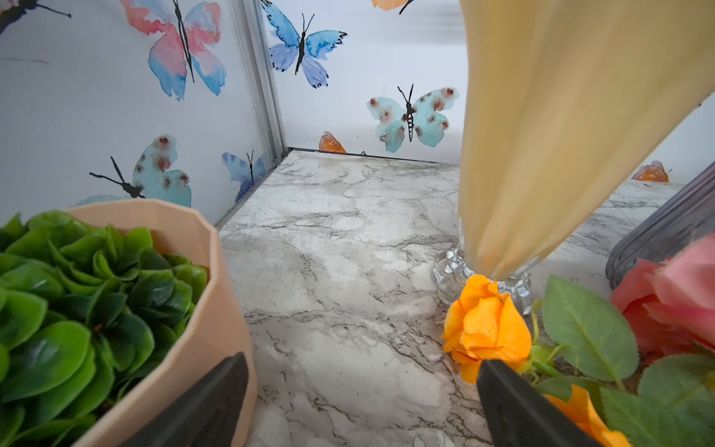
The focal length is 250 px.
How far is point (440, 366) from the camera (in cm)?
19.7
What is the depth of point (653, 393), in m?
0.144
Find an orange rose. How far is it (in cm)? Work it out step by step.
Location: (487, 325)
Edge pixels: (445, 351), (517, 311)
Apparent size = √((517 - 445)² + (351 - 311)²) = 82 px
Physical size ≈ 5.8 cm
Depth = focal length · physical size / apparent size = 250 · 5.8 / 82 = 17.7 cm
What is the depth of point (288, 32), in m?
0.407
